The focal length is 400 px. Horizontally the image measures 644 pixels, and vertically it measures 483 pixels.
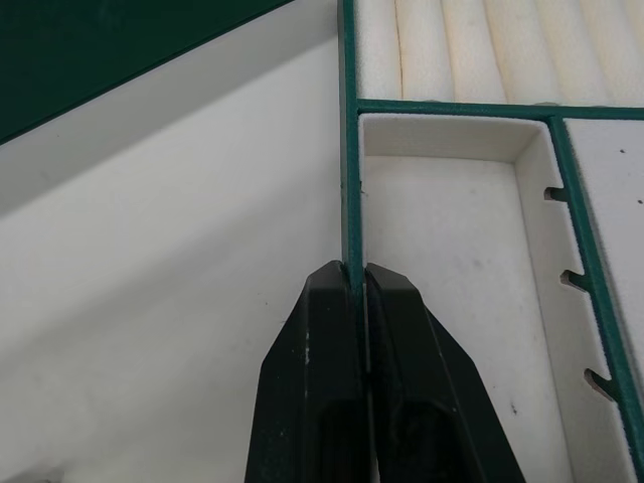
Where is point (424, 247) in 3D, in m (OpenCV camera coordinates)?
(0.028, 0.002, 0.107)

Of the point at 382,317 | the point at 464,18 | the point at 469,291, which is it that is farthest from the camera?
the point at 464,18

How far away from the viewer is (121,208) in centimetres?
11.9

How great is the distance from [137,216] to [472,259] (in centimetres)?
9.8

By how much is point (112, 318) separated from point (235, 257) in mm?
38

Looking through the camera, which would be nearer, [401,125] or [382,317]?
[382,317]

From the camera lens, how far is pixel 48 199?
120 mm

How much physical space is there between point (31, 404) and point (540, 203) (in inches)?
5.64

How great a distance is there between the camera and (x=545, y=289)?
0.326 feet

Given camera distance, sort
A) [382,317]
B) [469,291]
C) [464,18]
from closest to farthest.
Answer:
[382,317]
[469,291]
[464,18]

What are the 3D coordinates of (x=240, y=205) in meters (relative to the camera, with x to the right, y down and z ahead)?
(-0.024, -0.010, 0.120)

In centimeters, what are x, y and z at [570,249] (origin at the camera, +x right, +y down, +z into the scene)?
(6.0, 0.2, 9.3)

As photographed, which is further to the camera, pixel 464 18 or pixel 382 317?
pixel 464 18

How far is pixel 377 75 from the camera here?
0.114m

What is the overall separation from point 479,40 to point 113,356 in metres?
0.142

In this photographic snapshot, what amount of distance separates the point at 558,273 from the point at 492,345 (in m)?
0.024

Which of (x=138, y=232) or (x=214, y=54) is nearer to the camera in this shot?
(x=138, y=232)

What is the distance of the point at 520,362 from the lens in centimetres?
9.5

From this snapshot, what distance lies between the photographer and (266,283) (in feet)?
0.362

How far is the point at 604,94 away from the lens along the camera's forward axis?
0.116 meters

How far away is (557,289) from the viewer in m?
0.095

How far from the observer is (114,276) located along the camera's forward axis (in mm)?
114
